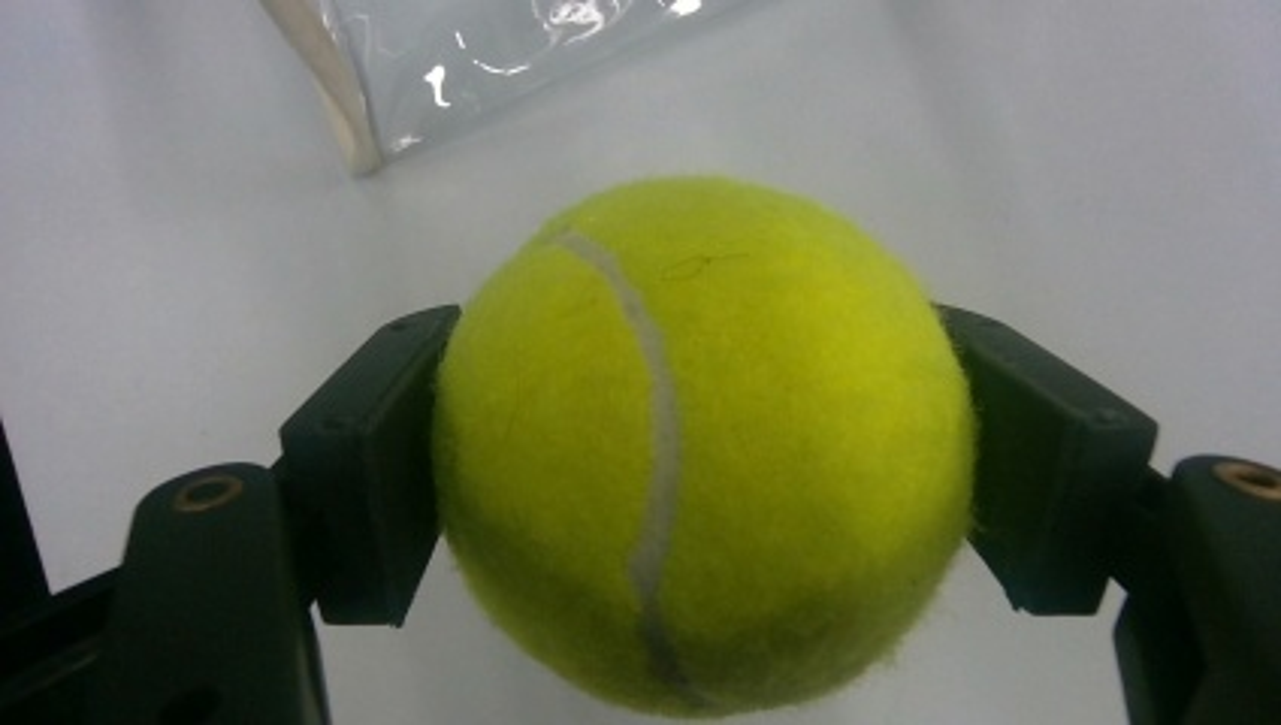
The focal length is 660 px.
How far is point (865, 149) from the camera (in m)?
0.212
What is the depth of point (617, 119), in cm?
21.9
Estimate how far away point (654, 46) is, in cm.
22.0
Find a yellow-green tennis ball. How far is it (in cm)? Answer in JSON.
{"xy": [705, 430], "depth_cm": 6.6}
